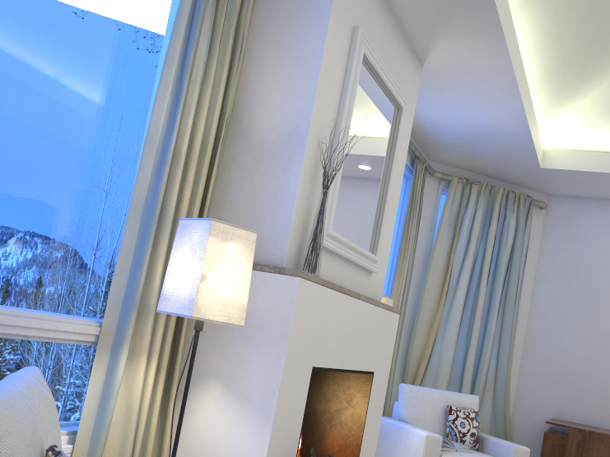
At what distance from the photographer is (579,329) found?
20.1 ft

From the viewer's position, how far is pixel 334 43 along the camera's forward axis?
299 centimetres

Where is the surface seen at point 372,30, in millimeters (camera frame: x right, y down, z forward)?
(304, -893, 3370)

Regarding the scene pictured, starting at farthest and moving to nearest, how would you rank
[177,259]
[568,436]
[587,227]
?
[587,227] > [568,436] > [177,259]

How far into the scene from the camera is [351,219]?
3382 mm

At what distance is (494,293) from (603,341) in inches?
39.0

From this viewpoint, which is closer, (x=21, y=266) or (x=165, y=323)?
(x=21, y=266)

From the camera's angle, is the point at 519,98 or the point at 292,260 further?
the point at 519,98

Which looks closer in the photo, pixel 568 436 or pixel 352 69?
pixel 352 69

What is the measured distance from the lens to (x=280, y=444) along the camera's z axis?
268 cm

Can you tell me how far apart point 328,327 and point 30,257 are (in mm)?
1274

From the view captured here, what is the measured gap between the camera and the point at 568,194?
632cm

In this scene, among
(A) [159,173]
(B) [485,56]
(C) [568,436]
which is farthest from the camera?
(C) [568,436]

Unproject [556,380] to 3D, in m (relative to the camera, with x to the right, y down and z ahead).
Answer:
(2.12, 1.29, 6.09)

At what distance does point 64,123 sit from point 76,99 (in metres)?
0.09

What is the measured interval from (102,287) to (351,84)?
1.35 m

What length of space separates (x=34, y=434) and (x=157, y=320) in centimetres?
128

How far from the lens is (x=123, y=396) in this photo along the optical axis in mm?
2464

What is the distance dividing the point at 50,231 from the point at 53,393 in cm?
51

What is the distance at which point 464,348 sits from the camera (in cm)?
595

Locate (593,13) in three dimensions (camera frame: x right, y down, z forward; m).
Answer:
(1.63, -1.21, 4.26)

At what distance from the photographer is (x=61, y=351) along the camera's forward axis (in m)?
2.28

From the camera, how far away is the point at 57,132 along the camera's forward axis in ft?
7.42
